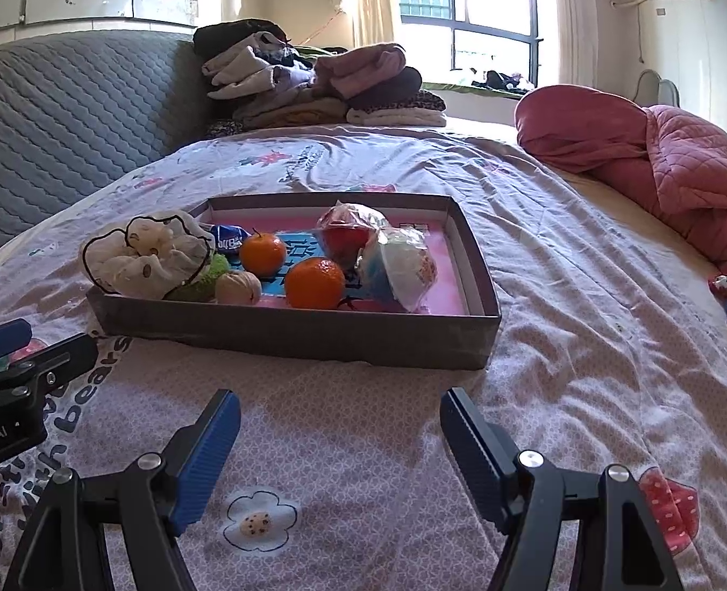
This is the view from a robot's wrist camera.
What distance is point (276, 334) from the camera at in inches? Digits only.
7.4

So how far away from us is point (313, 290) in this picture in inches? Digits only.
8.3

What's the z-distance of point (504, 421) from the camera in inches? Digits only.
5.9

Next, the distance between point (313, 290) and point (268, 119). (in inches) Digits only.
49.9

